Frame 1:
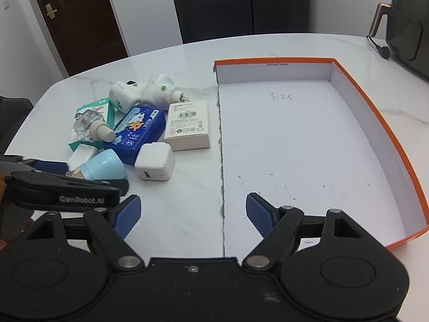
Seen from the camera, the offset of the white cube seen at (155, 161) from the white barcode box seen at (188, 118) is 4 centimeters to the left, 6 centimeters down and 5 centimeters back.
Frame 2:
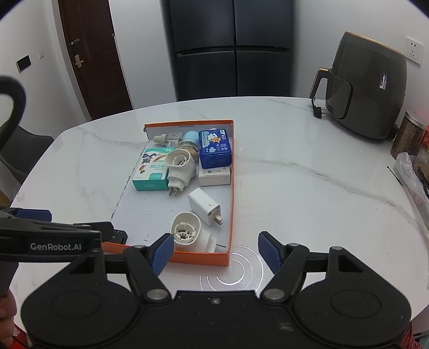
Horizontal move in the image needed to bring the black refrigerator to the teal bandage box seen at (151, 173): left.
